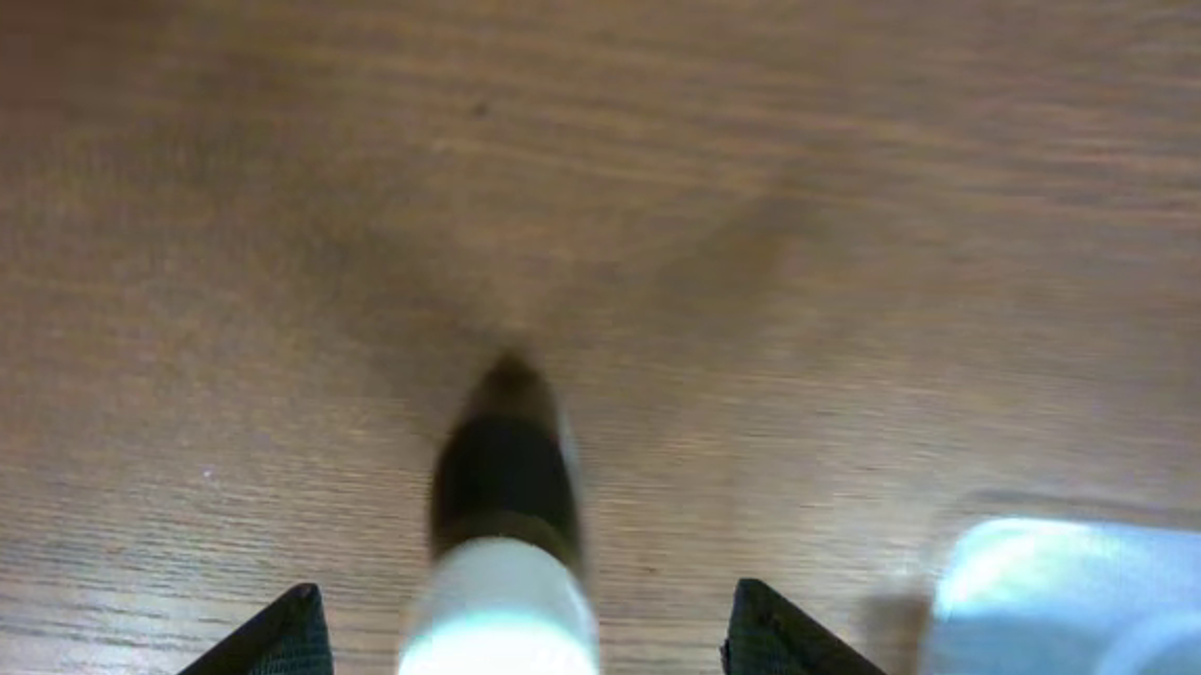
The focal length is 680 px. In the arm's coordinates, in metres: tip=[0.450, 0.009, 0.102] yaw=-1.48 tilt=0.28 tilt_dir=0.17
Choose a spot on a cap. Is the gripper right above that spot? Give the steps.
Cap: at (498, 653)
Spot straight below the gripper: (528, 605)
Offset right in the image ≈ -0.005 m
Offset up in the image ≈ -0.006 m
Image right, in the arm's axes = (cos(yaw), sin(yaw)) = (cos(-1.48), sin(-1.48)) = (0.091, -0.996)
Image up, in the arm's axes = (-sin(yaw), cos(yaw)) = (0.996, 0.091)
Move = offset right × image right + offset up × image up = -0.005 × (0.091, -0.996) + (-0.006) × (0.996, 0.091) = (-0.006, 0.004) m
Target = tip + move = (0.450, 0.009) + (-0.006, 0.004) = (0.444, 0.013) m
Length of the move = √((-0.006)² + 0.004²) = 0.007 m
Lined up (within 0.02 m)? 0.007 < 0.02, so yes
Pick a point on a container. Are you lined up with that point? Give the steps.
Container: at (1076, 625)
Spot straight below the gripper: (528, 605)
Offset right in the image ≈ 0.176 m
Offset up in the image ≈ -0.065 m
Image right, in the arm's axes = (cos(yaw), sin(yaw)) = (cos(-1.48), sin(-1.48)) = (0.091, -0.996)
Image up, in the arm's axes = (-sin(yaw), cos(yaw)) = (0.996, 0.091)
Move = offset right × image right + offset up × image up = 0.176 × (0.091, -0.996) + (-0.065) × (0.996, 0.091) = (-0.049, -0.181) m
Target = tip + move = (0.450, 0.009) + (-0.049, -0.181) = (0.401, -0.172) m
Length of the move = √((-0.049)² + (-0.181)²) = 0.188 m
Lined up (within 0.02 m)? 0.188 ≥ 0.02, so no
